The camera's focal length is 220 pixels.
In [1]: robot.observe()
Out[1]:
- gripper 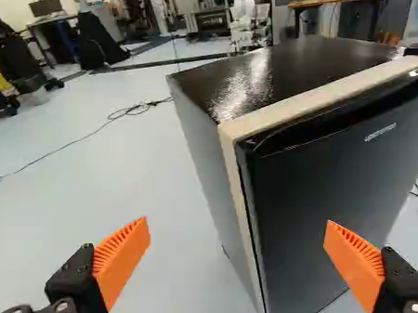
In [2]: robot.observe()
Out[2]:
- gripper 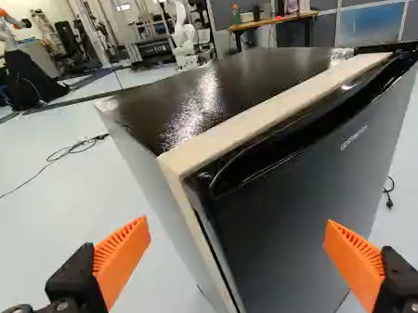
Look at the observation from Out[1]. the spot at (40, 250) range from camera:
4.2 feet
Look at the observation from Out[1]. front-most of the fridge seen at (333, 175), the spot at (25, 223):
the fridge seen at (333, 175)
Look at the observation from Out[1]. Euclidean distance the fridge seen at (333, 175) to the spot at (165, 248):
3.1 feet
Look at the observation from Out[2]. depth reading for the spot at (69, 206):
5.4 feet
